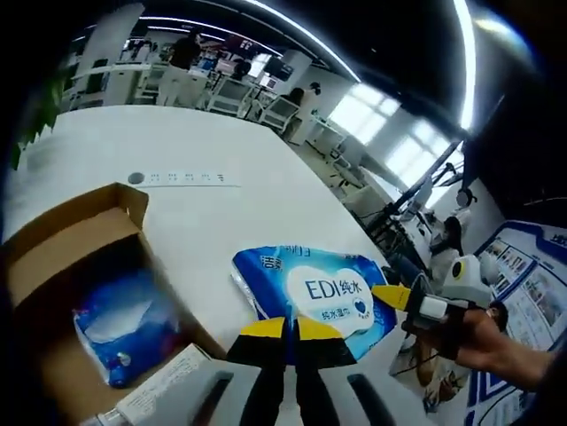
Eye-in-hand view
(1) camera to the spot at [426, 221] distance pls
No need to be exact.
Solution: approximately 1.29 meters
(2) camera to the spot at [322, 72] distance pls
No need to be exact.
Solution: approximately 3.75 meters
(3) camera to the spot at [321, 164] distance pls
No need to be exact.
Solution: approximately 3.34 meters
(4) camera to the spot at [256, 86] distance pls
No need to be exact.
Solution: approximately 2.48 meters
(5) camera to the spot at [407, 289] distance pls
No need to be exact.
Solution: approximately 0.17 meters
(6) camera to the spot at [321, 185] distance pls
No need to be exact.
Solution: approximately 0.75 meters
